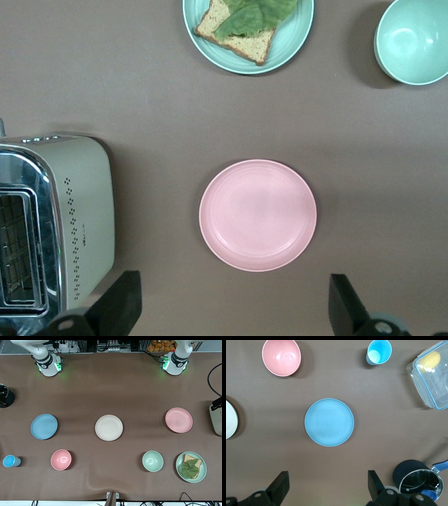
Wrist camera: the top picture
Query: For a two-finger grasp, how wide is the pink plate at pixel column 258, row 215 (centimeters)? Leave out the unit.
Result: 20.1
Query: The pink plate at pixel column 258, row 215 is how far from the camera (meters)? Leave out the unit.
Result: 0.558
